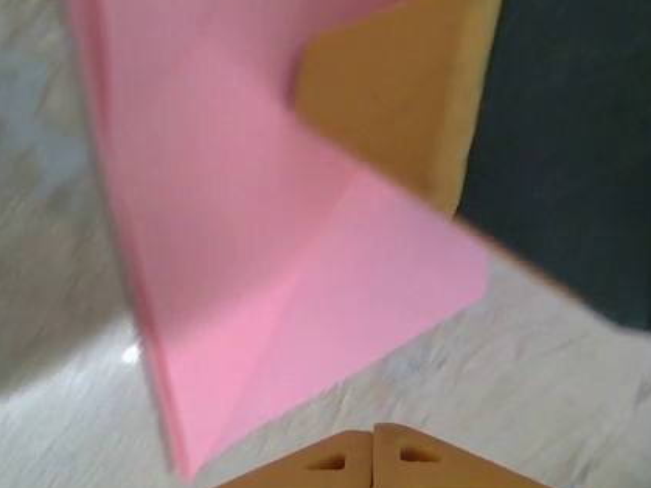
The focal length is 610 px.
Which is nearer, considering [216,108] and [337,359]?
[216,108]

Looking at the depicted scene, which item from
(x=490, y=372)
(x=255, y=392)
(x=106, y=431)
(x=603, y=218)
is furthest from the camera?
(x=490, y=372)

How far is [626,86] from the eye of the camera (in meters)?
0.084

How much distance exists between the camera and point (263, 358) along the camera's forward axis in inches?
5.10

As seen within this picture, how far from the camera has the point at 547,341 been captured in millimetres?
213

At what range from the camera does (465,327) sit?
176 millimetres

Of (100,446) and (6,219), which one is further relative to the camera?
(100,446)

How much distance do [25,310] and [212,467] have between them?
55mm

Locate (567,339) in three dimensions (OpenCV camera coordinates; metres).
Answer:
(0.092, 0.036, 0.224)

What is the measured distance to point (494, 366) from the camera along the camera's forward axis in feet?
0.637

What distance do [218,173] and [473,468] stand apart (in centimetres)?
6.5

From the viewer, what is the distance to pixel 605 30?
0.274 ft

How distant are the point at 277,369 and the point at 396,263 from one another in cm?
3.8

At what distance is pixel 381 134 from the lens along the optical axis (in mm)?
95

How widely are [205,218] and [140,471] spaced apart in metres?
0.051

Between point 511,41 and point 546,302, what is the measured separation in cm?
13.7

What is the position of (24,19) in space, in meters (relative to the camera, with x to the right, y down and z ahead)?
(-0.041, -0.030, 0.084)

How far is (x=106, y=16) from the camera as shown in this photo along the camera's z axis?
9.0cm

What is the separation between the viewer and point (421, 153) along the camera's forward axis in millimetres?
89

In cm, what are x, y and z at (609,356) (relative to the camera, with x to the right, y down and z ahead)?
(12.4, 4.9, 25.7)

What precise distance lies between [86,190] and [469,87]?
0.060 meters

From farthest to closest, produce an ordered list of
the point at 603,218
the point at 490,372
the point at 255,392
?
the point at 490,372 → the point at 255,392 → the point at 603,218
